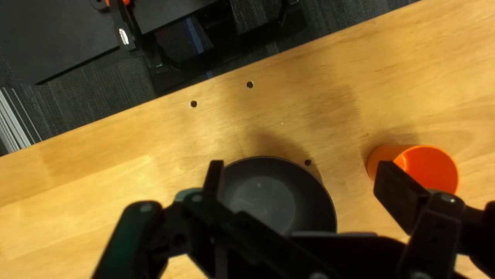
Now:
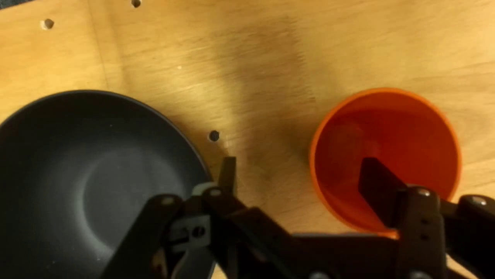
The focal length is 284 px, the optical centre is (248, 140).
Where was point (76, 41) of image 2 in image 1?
[213, 113]
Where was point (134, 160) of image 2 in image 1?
[261, 183]
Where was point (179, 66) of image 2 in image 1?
[282, 122]
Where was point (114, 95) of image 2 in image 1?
[272, 158]
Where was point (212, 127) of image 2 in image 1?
[306, 157]
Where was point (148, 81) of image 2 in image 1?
[263, 134]
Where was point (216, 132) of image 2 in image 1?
[309, 160]
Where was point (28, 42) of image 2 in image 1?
[180, 117]
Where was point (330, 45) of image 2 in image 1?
[375, 100]
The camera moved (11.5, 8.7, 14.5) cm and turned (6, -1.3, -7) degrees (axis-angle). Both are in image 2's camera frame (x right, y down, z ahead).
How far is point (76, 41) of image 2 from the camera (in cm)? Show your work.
Match in image 1: (213, 113)
Lens distortion: small
Corrected for the turn = (213, 113) rotated by (-6, 1.3, 7) degrees = (221, 139)
Shift in x = 221 - 76 = 145 px
Pixels from centre = 221 - 248 = -27 px
Depth = (focal length * move right - pixels from centre * move ahead) / shift = (284 * 11.5 - (-27) * 14.5) / 145 = (3266 - (-391.5)) / 145 = 3657.5 / 145 = 25.2 cm
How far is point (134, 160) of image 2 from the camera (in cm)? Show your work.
Match in image 1: (261, 183)
Lens distortion: small
Corrected for the turn = (261, 183) rotated by (-6, 1.3, 7) degrees = (261, 216)
Shift in x = 261 - 134 = 127 px
Pixels from centre = 261 - 248 = 13 px
Depth = (focal length * move right - pixels from centre * move ahead) / shift = (284 * 11.5 - 13 * 14.5) / 127 = (3266 - 188.5) / 127 = 3077.5 / 127 = 24.2 cm
